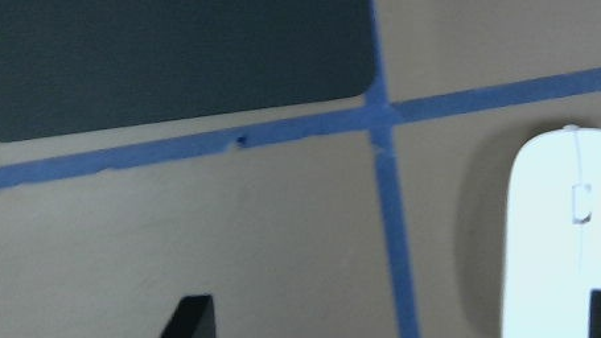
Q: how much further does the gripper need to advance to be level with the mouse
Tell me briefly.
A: 8.7 cm or so.
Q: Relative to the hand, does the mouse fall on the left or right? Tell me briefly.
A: For the mouse, it's right.
